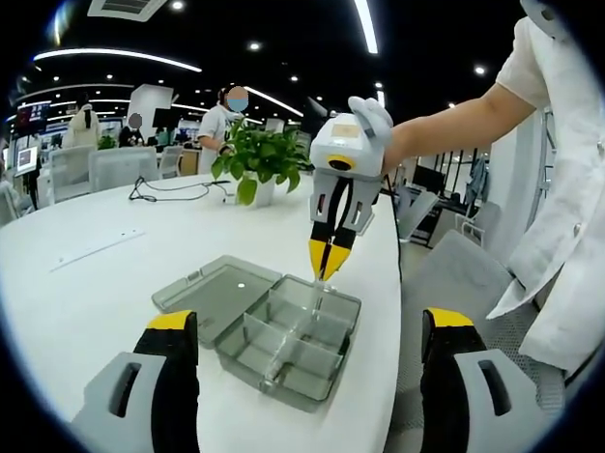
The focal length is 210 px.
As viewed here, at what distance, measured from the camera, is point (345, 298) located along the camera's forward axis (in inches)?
10.25

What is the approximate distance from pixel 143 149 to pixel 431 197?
1899 millimetres

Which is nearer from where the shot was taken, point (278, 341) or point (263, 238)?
point (278, 341)

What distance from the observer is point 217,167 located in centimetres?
61.4

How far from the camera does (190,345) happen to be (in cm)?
7.5

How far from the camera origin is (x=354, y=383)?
174 millimetres

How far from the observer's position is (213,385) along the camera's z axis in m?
0.14

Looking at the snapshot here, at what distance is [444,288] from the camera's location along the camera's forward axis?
26.3 cm

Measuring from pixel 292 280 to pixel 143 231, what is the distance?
405mm

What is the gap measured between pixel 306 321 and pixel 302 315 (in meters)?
0.01

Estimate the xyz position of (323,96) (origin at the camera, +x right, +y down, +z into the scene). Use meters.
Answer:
(0.509, -3.318, 4.401)

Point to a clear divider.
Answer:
(315, 296)

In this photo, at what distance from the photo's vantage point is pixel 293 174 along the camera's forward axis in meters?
0.69

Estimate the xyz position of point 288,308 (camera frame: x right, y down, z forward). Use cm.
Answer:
(-2.1, 12.2, 28.5)

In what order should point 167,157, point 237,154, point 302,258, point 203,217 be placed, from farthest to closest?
point 167,157, point 237,154, point 203,217, point 302,258

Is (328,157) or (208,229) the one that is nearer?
(328,157)

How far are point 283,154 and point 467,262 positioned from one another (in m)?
0.61

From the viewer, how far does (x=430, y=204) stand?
3.853 ft
